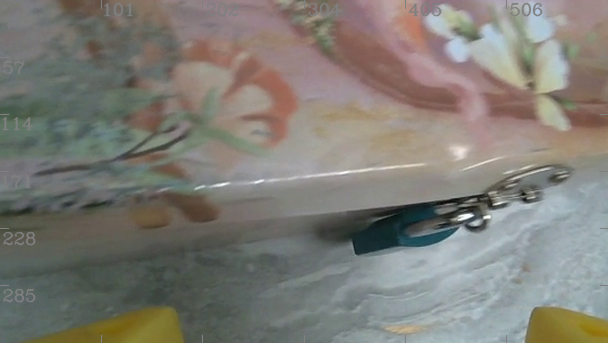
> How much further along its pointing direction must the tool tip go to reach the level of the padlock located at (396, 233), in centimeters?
3.7
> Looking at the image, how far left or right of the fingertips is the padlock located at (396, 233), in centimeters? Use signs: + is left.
-1.4
